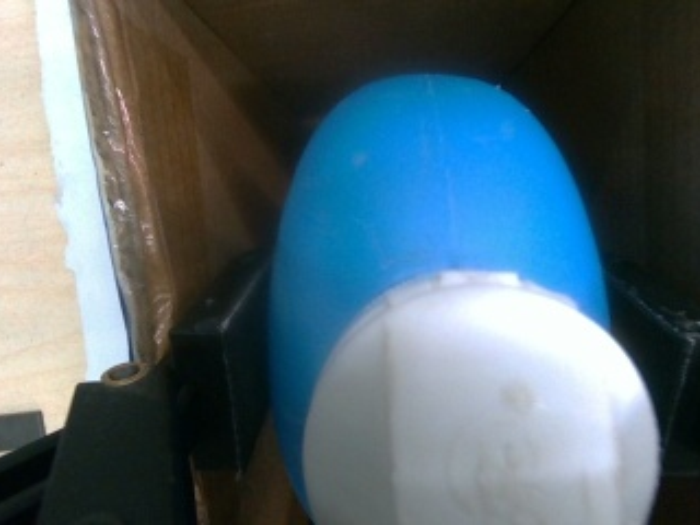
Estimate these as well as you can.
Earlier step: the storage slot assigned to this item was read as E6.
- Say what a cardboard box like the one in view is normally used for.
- storing or shipping things
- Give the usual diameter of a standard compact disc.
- 12 cm
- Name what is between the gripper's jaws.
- a blue bottle with a white cap
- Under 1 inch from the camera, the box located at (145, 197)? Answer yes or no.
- No
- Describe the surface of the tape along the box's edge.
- The brown tape is shiny and wrinkled.
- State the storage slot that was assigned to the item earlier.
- E6
